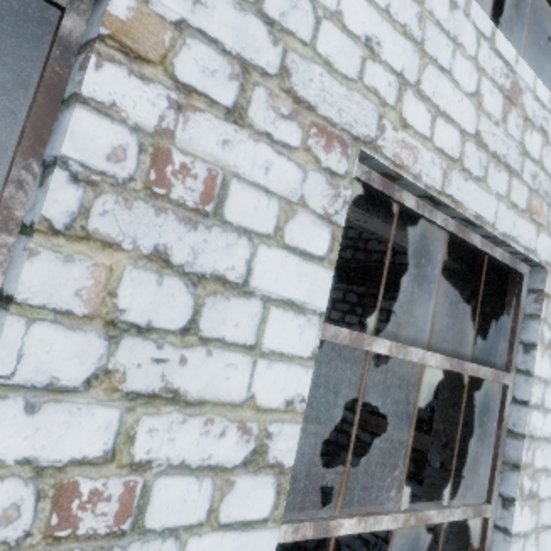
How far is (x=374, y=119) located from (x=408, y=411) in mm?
9368

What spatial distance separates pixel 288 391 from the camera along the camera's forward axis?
109 inches

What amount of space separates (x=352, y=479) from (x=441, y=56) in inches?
401

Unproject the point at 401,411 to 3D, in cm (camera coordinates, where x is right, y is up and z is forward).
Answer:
(247, -263, 1159)

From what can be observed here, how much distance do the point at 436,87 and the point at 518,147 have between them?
1313 millimetres

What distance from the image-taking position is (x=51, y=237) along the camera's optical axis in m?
1.81

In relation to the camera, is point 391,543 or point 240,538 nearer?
point 240,538

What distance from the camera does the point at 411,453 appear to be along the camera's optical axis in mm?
11285

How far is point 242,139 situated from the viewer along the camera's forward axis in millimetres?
2370

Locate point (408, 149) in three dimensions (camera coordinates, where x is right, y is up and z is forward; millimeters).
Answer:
(804, 787, 3318)

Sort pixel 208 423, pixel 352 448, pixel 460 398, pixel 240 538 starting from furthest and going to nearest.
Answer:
1. pixel 352 448
2. pixel 460 398
3. pixel 240 538
4. pixel 208 423

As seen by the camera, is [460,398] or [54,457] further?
[460,398]

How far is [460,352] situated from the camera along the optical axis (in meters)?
6.07

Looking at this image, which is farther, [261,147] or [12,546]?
[261,147]

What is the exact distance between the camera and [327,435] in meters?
12.6

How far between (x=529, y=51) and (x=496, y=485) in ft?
15.1

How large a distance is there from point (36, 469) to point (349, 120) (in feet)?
7.12

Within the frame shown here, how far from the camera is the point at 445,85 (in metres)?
3.56

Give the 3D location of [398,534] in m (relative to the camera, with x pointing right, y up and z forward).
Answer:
(2.24, -4.77, 11.17)

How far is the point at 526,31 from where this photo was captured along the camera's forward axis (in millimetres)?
6237

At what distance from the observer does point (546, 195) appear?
492 centimetres

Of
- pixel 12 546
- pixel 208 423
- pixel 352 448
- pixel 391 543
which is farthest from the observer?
pixel 352 448

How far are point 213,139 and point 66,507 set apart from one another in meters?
1.51
